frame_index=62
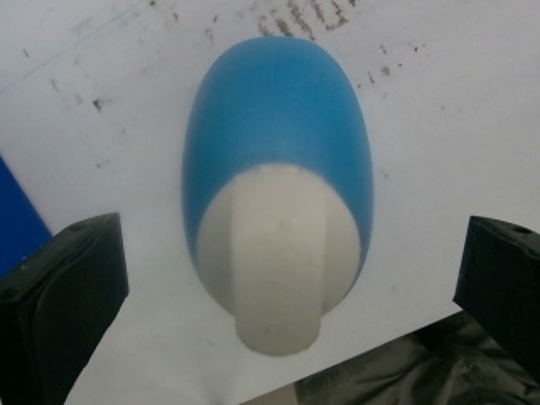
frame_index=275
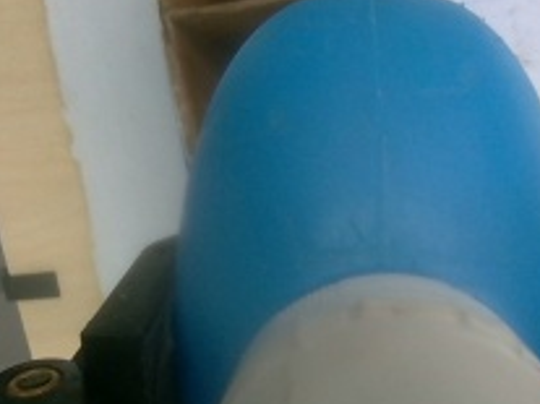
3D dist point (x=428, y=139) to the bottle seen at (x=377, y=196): 11 millimeters.
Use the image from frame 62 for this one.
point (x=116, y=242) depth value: 93 millimeters.
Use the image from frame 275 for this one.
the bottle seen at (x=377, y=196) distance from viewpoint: 70 millimeters.
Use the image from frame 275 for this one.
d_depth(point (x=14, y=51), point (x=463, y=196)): 348 millimeters.
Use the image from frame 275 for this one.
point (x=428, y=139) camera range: 73 millimeters.
